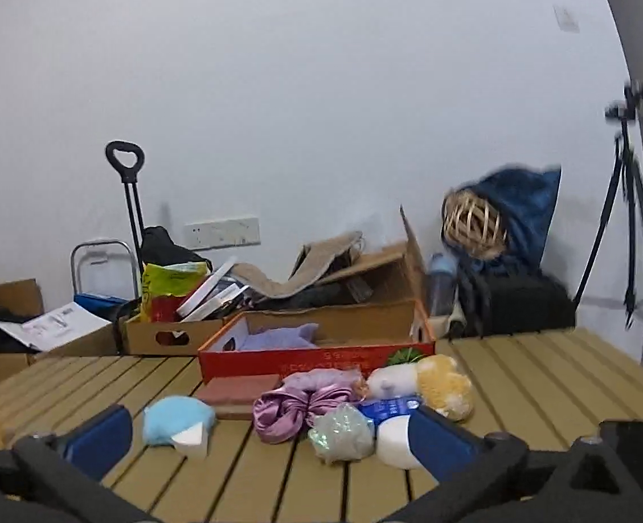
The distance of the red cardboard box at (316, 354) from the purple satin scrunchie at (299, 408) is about 10 cm.
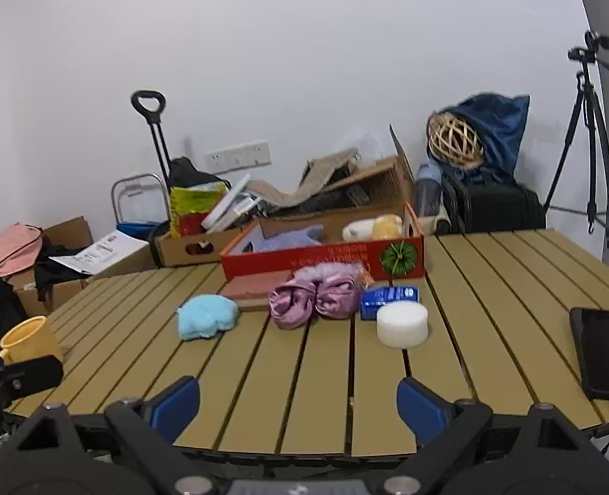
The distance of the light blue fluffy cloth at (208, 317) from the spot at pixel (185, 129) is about 109 cm.
